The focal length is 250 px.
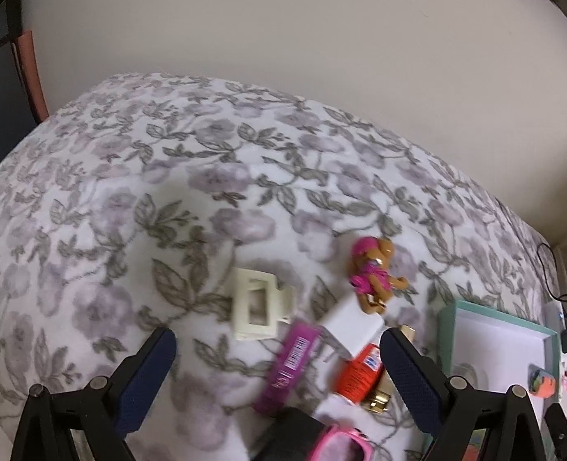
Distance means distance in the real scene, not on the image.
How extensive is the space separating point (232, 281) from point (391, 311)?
0.155 m

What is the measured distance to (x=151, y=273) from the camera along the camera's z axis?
210 mm

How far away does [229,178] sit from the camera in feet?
0.953

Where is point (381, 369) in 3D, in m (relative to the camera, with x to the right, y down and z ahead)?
(0.083, 0.113, 0.175)

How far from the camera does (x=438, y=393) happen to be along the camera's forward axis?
2.22 inches

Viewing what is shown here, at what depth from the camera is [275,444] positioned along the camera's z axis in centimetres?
11.5

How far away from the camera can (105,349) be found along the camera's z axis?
0.161 metres

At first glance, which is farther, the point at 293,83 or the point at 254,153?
the point at 293,83

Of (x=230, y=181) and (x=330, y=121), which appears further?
(x=330, y=121)

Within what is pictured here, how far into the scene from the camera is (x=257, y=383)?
17.1 centimetres

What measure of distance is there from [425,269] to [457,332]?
0.083 metres

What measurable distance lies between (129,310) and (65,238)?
0.447 ft

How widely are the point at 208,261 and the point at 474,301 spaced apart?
12.47 inches

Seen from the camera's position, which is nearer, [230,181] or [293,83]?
[230,181]

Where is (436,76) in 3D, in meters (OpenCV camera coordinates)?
(0.274, -0.287, 0.331)

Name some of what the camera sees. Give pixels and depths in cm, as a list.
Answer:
- purple tube (289, 367): 17.2 cm
- cream hair clip (258, 308): 20.1 cm
- black block (288, 445): 11.6 cm
- white box (353, 326): 18.3 cm
- orange-red pack (360, 375): 16.6 cm
- pink toy dog (372, 274): 19.1 cm

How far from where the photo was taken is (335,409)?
164mm

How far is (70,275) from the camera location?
19.1 centimetres
